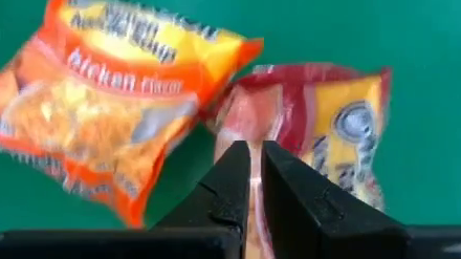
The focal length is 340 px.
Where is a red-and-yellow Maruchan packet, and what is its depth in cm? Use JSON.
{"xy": [87, 108], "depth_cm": 16.9}
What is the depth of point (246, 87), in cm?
16.7
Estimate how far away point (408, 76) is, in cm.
21.8
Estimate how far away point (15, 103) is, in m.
0.170
